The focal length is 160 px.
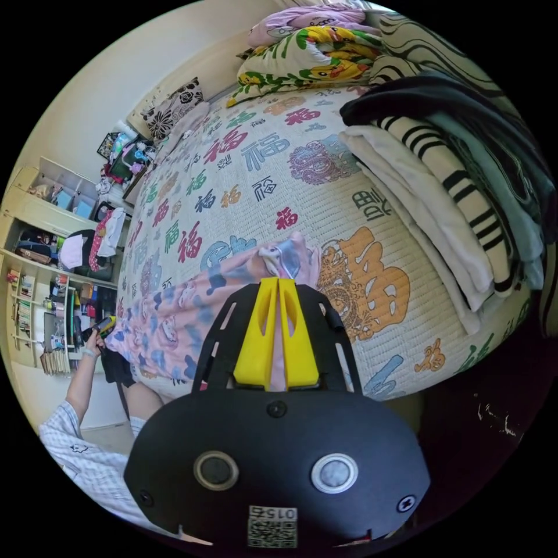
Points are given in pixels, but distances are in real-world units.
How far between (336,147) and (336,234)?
0.786ft

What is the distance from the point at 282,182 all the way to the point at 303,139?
6.57 inches

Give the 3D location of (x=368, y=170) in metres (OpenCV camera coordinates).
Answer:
(0.166, -0.204, 0.228)

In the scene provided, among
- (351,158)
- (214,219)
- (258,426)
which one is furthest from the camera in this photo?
(214,219)

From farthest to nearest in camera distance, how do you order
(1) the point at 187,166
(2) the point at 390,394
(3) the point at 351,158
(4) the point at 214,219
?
(1) the point at 187,166, (4) the point at 214,219, (3) the point at 351,158, (2) the point at 390,394

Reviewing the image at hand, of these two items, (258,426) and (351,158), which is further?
(351,158)

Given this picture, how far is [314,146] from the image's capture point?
1.017 feet

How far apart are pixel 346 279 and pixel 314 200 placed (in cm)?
16.2

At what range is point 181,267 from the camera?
15.86 inches

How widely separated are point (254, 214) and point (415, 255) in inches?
12.46

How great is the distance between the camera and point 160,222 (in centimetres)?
53.8

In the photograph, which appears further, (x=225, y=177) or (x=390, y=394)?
(x=225, y=177)

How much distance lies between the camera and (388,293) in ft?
0.687

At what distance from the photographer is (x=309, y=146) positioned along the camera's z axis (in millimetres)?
315

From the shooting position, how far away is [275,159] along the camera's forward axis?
1.134 ft

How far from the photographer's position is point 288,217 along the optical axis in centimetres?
29.9

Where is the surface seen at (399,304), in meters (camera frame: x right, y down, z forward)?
(0.180, 0.032, 0.201)

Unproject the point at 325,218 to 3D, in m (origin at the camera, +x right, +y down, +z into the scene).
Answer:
(0.085, -0.114, 0.267)

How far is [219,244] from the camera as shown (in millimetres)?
356

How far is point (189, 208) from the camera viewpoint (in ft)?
1.476

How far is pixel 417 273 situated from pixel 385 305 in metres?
0.074

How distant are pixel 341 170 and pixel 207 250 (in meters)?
0.352
